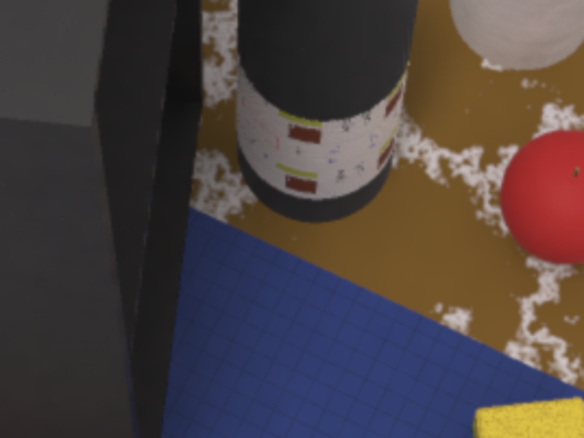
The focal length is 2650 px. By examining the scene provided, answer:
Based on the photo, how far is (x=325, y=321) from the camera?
1.45 m

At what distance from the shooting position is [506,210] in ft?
4.70

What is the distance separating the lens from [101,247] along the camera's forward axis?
946 mm

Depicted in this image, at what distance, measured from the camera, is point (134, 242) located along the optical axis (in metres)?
1.14

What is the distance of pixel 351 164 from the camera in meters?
1.39

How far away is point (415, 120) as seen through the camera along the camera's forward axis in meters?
1.49
